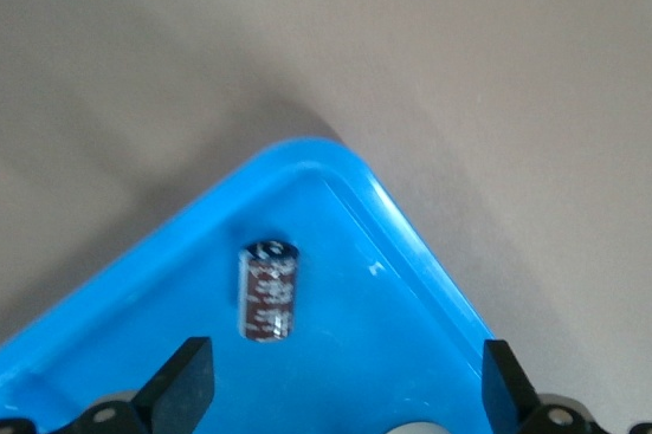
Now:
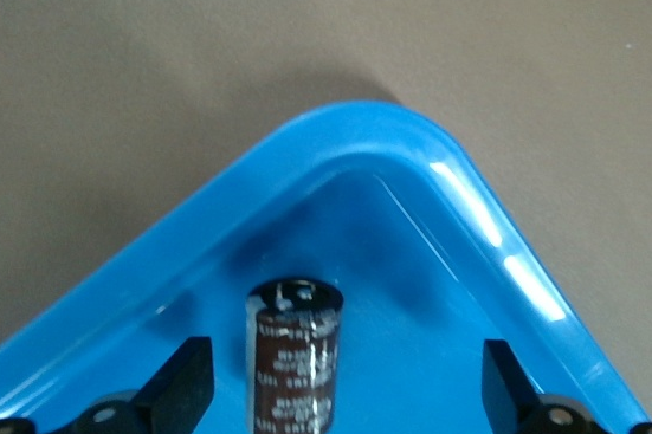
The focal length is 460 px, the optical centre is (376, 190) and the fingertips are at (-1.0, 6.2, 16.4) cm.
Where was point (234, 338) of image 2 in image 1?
[230, 278]
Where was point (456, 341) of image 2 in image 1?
[376, 286]
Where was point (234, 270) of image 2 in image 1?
[231, 234]
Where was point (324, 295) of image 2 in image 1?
[287, 250]
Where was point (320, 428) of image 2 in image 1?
[286, 329]
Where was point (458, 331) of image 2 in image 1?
[378, 281]
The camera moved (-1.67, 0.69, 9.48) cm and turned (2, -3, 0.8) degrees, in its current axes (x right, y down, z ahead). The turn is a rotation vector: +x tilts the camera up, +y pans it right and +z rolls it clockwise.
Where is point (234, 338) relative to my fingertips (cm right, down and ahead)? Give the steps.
In image 1: (230, 278)
Lens distortion: small
Without the rotation = (230, 278) rotated by (-2, 3, -0.8) degrees = (256, 295)
Parallax in y = 295 - 338 = -43 px
Pixels from centre = 295 - 190 = 105 px
Depth = (focal length * move down - pixels from centre * move ahead) / parallax = (460 * 0.69 - 105 * 9.48) / (-43) = (317.4 - 995.4) / (-43) = -678 / (-43) = 15.8 cm
Right of the camera = (x - centre x) * depth / focal length = (234 - 376) * 15.8 / 460 = -4.9 cm
Down from the camera = (y - centre y) * depth / focal length = (338 - 190) * 15.8 / 460 = 5.1 cm
Offset = (right, down, depth) - fingertips = (-4.9, 5.1, 15.8) - (-1.0, 6.2, 16.4) = (-3.9, -1.1, -0.6) cm
Would closing now pinch that exact spot? maybe
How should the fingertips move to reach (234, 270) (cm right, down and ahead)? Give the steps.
In image 1: (231, 234)
Lens distortion: small
Without the rotation = (231, 234) rotated by (-2, 3, -0.8) degrees = (257, 251)
Parallax in x = 257 - 234 = 23 px
Pixels from centre = 257 - 376 = -119 px
Depth = (focal length * move right - pixels from centre * move ahead) / parallax = (460 * (-1.67) - (-119) * 9.48) / 23 = (-768.2 - (-1128.12)) / 23 = 359.92 / 23 = 15.6 cm
Right of the camera = (x - centre x) * depth / focal length = (234 - 376) * 15.6 / 460 = -4.8 cm
Down from the camera = (y - centre y) * depth / focal length = (270 - 190) * 15.6 / 460 = 2.7 cm
Offset = (right, down, depth) - fingertips = (-4.8, 2.7, 15.6) - (-1.0, 6.2, 16.4) = (-3.8, -3.5, -0.8) cm
Would closing now pinch that exact spot? no
